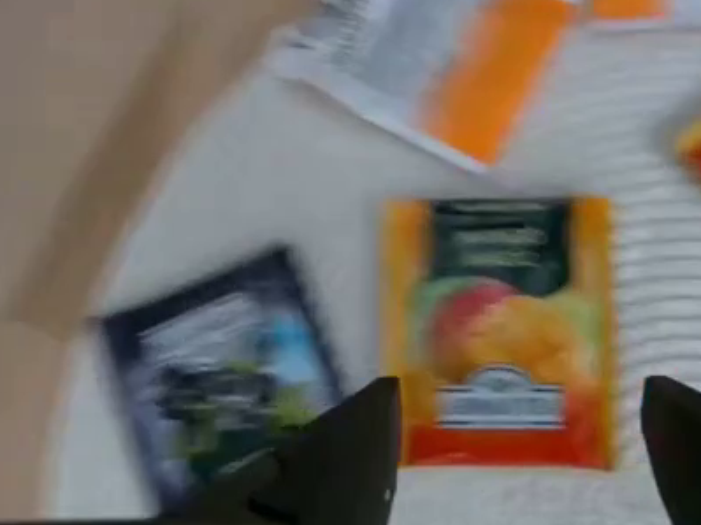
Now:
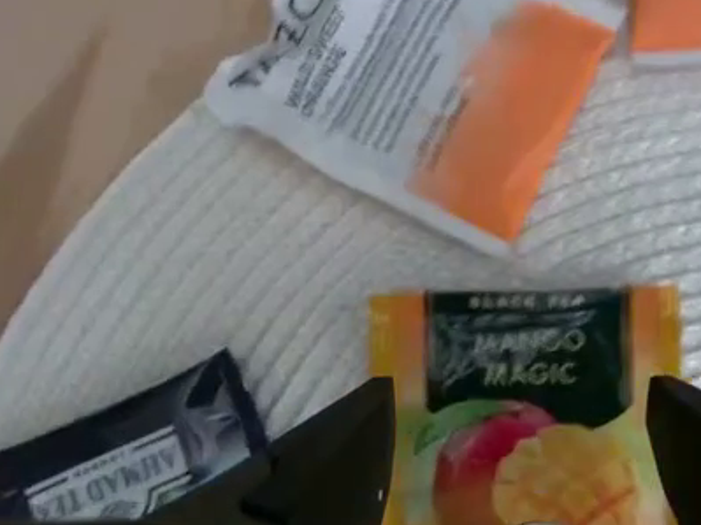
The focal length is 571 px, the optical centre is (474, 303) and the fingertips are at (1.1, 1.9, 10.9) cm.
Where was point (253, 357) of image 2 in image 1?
[304, 243]
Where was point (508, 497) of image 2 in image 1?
[479, 345]
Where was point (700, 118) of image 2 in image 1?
[640, 72]
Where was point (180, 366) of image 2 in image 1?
[252, 251]
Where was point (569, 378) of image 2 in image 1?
[526, 262]
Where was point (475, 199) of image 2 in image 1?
[464, 134]
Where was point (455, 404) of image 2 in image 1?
[444, 278]
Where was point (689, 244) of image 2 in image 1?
[623, 168]
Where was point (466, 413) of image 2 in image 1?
[451, 285]
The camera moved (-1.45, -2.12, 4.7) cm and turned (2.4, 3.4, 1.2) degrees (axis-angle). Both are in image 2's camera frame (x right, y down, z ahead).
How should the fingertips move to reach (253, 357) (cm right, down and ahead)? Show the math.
Same point in image 1: (304, 243)
Lens distortion: small
Corrected for the turn = (304, 243) rotated by (-2.4, -3.4, -1.2) degrees = (266, 270)
Disparity in y = 270 - 357 = -87 px
Pixels from centre = 270 - 303 = -33 px
Depth = (focal length * move down - pixels from centre * move ahead) / disparity = (571 * (-2.12) - (-33) * 4.7) / (-87) = (-1210.52 - (-155.1)) / (-87) = -1055.42 / (-87) = 12.1 cm
Right of the camera = (x - centre x) * depth / focal length = (253 - 474) * 12.1 / 571 = -4.7 cm
Down from the camera = (y - centre y) * depth / focal length = (357 - 303) * 12.1 / 571 = 1.1 cm
Offset = (right, down, depth) - fingertips = (-4.7, 1.1, 12.1) - (1.1, 1.9, 10.9) = (-5.8, -0.8, 1.2) cm
Would the fingertips close on that exact spot? no
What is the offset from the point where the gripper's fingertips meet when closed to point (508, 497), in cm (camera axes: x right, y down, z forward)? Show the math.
Same point in image 1: (479, 345)
Lens distortion: small
Corrected for the turn = (479, 345) rotated by (-2.4, -3.4, -1.2) degrees = (446, 369)
Disparity in y = 369 - 497 = -128 px
Pixels from centre = 369 - 303 = 66 px
Depth = (focal length * move down - pixels from centre * move ahead) / disparity = (571 * (-2.12) - 66 * 4.7) / (-128) = (-1210.52 - 310.2) / (-128) = -1520.72 / (-128) = 11.9 cm
Right of the camera = (x - centre x) * depth / focal length = (508 - 474) * 11.9 / 571 = 0.7 cm
Down from the camera = (y - centre y) * depth / focal length = (497 - 303) * 11.9 / 571 = 4.0 cm
Offset = (right, down, depth) - fingertips = (0.7, 4.0, 11.9) - (1.1, 1.9, 10.9) = (-0.4, 2.1, 1.0) cm
Would the fingertips close on that exact spot? no
